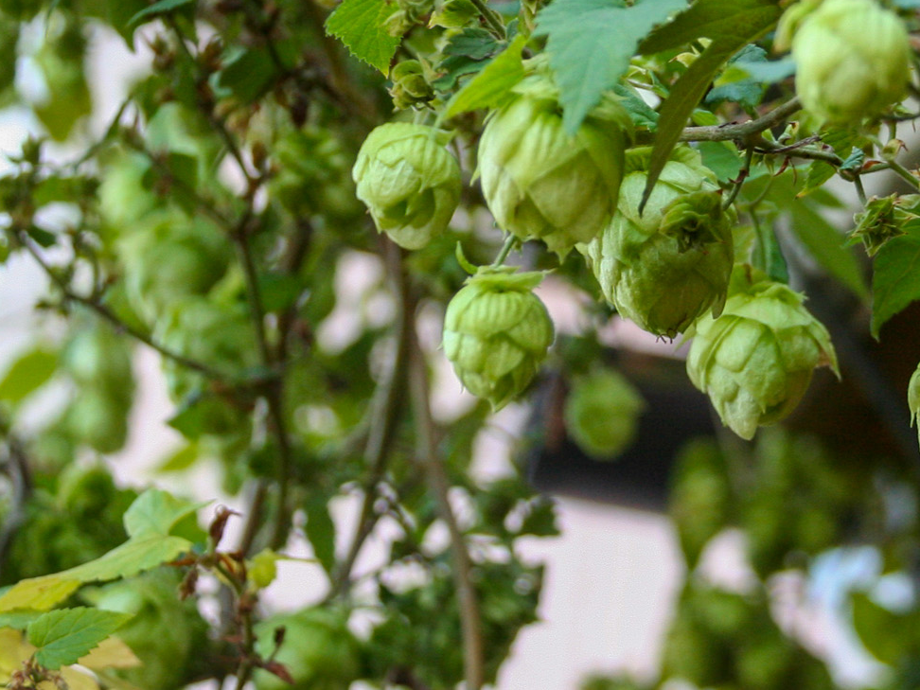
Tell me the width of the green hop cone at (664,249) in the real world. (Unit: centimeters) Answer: 3.5
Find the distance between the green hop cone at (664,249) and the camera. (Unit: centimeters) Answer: 49.1
